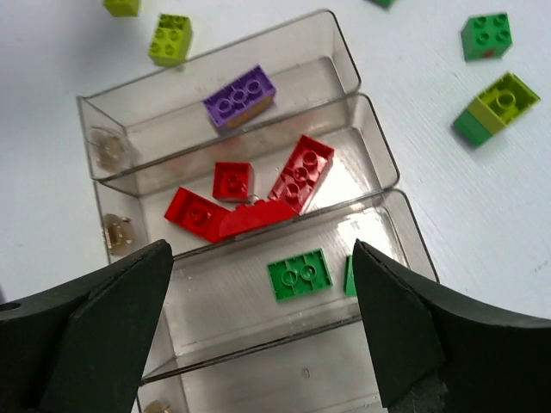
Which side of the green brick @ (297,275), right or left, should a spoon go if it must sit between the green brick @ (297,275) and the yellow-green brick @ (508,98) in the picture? right
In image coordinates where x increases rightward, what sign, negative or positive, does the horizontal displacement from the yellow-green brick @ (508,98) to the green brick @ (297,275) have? negative
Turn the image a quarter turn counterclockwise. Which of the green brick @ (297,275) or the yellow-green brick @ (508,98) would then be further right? the green brick
